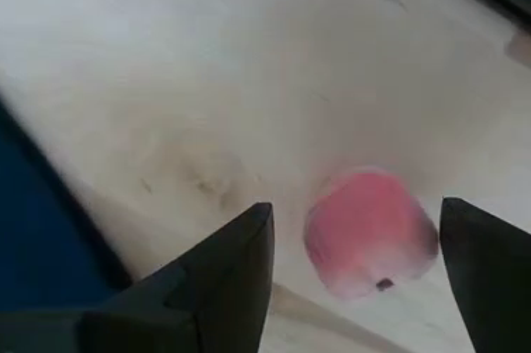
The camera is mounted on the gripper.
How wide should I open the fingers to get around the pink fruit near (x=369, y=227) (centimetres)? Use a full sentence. The breadth of the pink fruit near (x=369, y=227) is about 3.0 centimeters.
